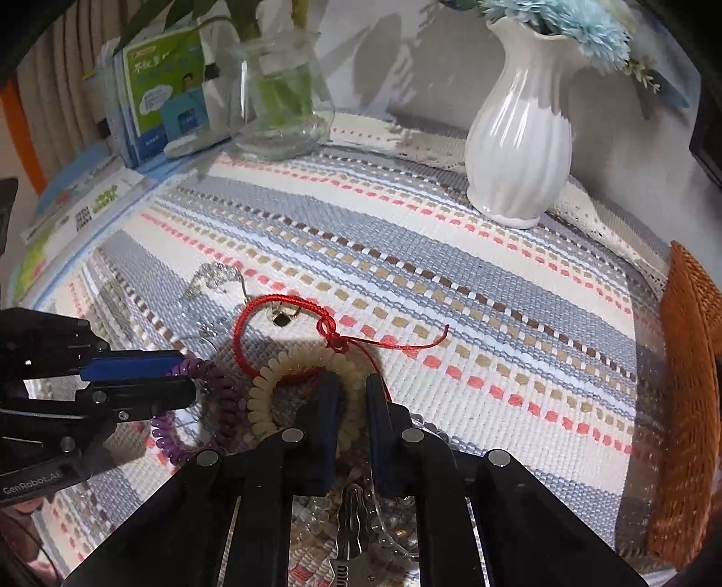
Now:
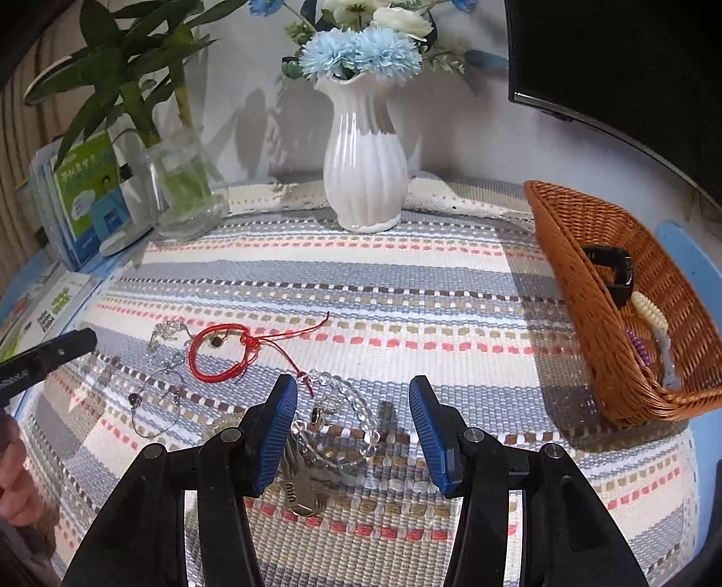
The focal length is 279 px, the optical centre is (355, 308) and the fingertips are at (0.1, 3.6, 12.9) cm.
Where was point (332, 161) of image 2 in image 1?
[489, 124]
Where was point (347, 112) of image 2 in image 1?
[527, 71]
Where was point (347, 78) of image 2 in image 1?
[542, 33]
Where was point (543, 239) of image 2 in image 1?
[671, 317]
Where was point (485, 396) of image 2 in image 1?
[579, 497]
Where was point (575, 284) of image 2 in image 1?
[690, 393]
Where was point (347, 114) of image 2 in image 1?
[527, 73]
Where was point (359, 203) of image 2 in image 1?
[510, 189]
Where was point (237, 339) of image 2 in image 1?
[312, 324]
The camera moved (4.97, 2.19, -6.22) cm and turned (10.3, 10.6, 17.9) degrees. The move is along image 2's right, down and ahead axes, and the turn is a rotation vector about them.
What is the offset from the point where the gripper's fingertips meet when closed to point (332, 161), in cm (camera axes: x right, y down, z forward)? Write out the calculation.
Same point in image 1: (489, 124)
Lens distortion: too large to triangulate
Depth ≈ 25.4 cm
Right of the camera ≈ -2.4 cm
Down from the camera ≈ -14.9 cm
Offset = (right, down, depth) - fingertips = (-2.4, -14.9, 25.4) - (0.1, 3.6, 12.9) = (-2.5, -18.5, 12.5) cm
Would the fingertips close on that exact spot? no
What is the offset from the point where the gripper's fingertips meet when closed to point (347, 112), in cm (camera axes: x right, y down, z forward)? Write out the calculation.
Same point in image 1: (527, 71)
Lens distortion: too large to triangulate
Depth ≈ 21.8 cm
Right of the camera ≈ -0.8 cm
Down from the camera ≈ -18.7 cm
Offset = (right, down, depth) - fingertips = (-0.8, -18.7, 21.8) - (0.1, 3.6, 12.9) = (-0.9, -22.3, 8.9) cm
Would the fingertips close on that exact spot? no
